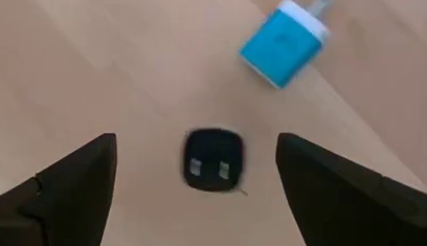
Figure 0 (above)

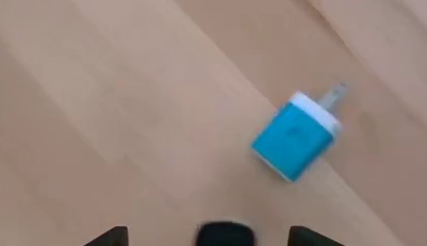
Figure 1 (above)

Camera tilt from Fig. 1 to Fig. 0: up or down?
Down
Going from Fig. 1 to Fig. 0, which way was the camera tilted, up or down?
Down
